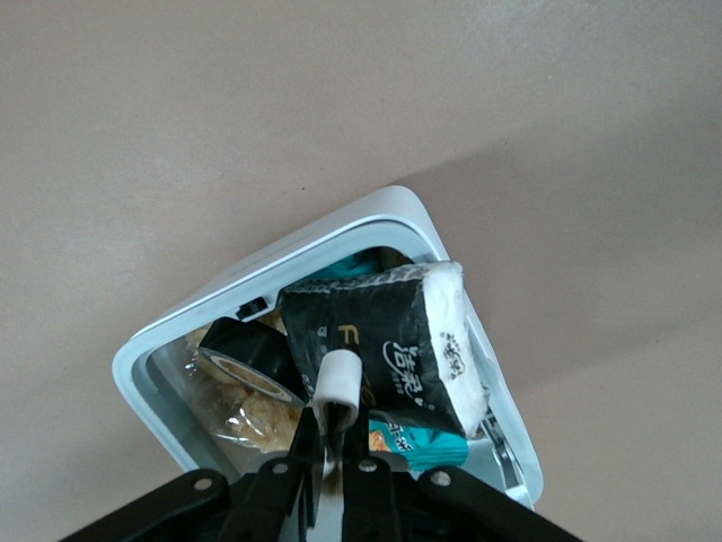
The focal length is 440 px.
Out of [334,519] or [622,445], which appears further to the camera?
[622,445]

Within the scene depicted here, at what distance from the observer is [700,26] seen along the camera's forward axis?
0.223m

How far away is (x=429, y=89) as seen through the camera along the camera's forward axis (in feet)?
0.812

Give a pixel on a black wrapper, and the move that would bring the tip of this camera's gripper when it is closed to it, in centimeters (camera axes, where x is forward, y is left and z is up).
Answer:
(378,339), offset (-2.3, -1.6, 3.8)

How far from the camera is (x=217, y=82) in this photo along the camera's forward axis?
25.9 cm

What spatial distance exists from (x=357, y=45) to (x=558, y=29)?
0.109 m

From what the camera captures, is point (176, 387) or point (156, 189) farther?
point (156, 189)

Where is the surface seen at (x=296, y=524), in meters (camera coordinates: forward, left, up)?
(0.107, 0.017, -0.062)

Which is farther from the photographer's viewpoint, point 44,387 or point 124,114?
point 44,387

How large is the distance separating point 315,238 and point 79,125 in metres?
0.217

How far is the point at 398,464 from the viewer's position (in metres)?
0.145

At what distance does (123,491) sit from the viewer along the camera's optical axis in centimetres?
38.8

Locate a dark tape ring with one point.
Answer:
(243, 352)

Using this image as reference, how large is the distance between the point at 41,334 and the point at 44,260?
0.065 meters

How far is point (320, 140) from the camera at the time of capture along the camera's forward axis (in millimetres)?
264

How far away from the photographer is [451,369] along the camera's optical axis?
133 millimetres

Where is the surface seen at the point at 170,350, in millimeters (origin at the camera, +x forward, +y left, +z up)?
(205, 91, -37)

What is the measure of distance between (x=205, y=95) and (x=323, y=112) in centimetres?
7.3

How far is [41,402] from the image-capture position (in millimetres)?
362
